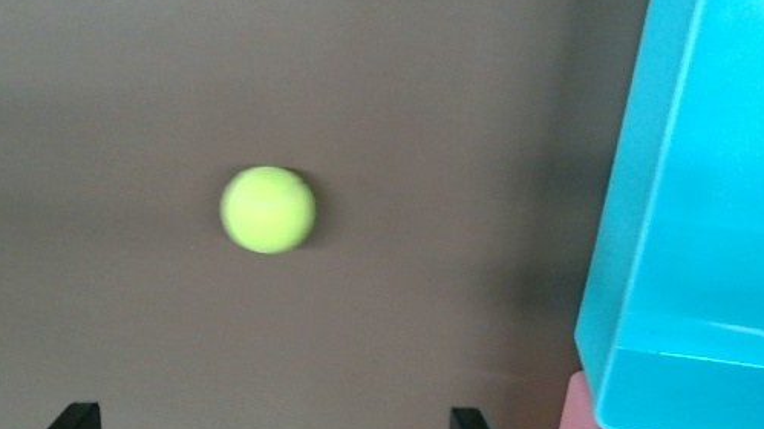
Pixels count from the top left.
To reach the tennis ball at pixel column 265, row 203, the blue bin at pixel column 691, row 320 would have to move horizontally in the image, toward the left.
The answer for where the blue bin at pixel column 691, row 320 is vertically in the image relative to the tennis ball at pixel column 265, row 203 is down.
